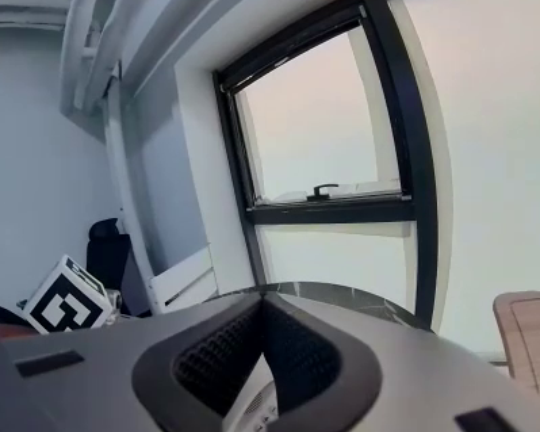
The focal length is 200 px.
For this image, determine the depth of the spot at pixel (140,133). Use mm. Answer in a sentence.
The distance between the lens and the spot at pixel (140,133) is 1321 mm.
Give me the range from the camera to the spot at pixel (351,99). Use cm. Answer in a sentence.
Seen from the camera, the spot at pixel (351,99) lies at a depth of 74.4 cm.
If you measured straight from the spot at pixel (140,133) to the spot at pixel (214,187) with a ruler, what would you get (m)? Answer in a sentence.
The straight-line distance between the spot at pixel (140,133) and the spot at pixel (214,187) is 0.876 m.
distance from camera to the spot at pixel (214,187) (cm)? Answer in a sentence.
In camera coordinates, the spot at pixel (214,187) has a depth of 105.4 cm.
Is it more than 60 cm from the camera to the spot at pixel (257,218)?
yes
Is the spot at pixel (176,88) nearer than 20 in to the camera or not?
no
